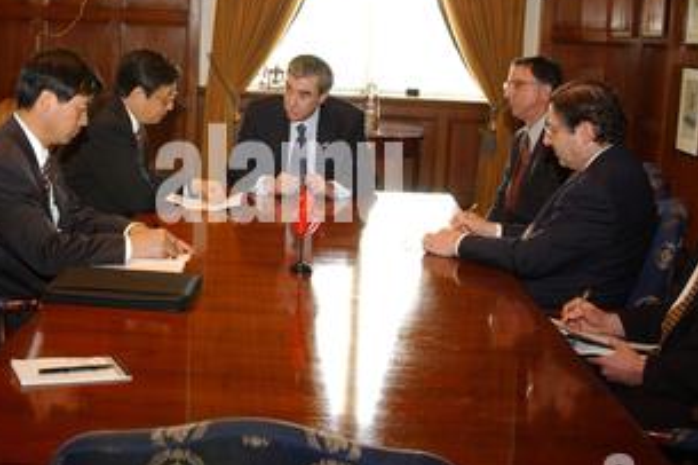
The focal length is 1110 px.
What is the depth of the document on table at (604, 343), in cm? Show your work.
Edges: (550, 321), (657, 348)
Actual span parallel to the image plane ≈ 27.9 cm
Apparent span = √((657 - 550)² + (348 - 321)²) = 110 px
Distance from the camera = focal length · actual span / apparent span = 1110 · 27.9 / 110 = 281.5 cm
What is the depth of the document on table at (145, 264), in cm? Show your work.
Edges: (102, 268), (189, 261)
Actual span parallel to the image plane ≈ 24.4 cm
Apparent span = √((189 - 102)² + (268 - 261)²) = 87 px
Distance from the camera = focal length · actual span / apparent span = 1110 · 24.4 / 87 = 311.3 cm
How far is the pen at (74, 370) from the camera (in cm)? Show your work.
Edges: (37, 372), (110, 367)
Actual span parallel to the image plane ≈ 13.8 cm
Apparent span = √((110 - 37)² + (372 - 367)²) = 73 px
Distance from the camera = focal length · actual span / apparent span = 1110 · 13.8 / 73 = 209.8 cm
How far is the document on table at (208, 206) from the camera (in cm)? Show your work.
Edges: (165, 200), (241, 200)
Actual span parallel to the image plane ≈ 29.2 cm
Apparent span = 241 - 165 = 76 px
Distance from the camera = focal length · actual span / apparent span = 1110 · 29.2 / 76 = 426.5 cm
